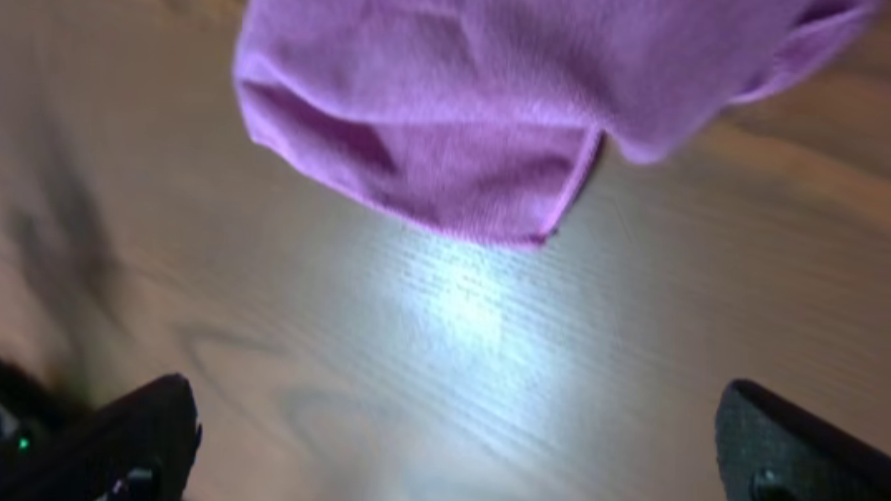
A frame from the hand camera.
- The magenta-pink cloth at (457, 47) - up or down from the tool axis in the wrist image?
- Up.
- Determine the axial distance between the fingertips and the magenta-pink cloth. Roughly is fine. Write numbers in words.
- Thirteen centimetres.
